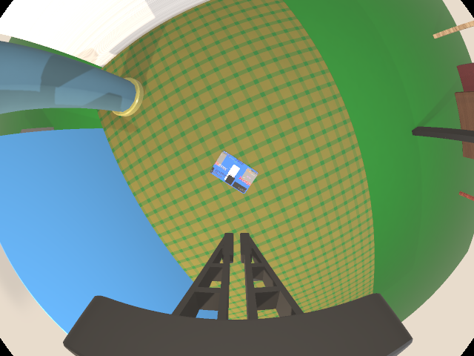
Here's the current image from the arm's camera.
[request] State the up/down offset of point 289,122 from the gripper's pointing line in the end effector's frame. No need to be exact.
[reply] up: 4 in
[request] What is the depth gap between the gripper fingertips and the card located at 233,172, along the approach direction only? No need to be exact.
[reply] ~9 in
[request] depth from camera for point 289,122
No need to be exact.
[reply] ~13 in
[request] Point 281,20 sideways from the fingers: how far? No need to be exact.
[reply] right: 4 in
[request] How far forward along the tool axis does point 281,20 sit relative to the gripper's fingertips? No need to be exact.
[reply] ~9 in
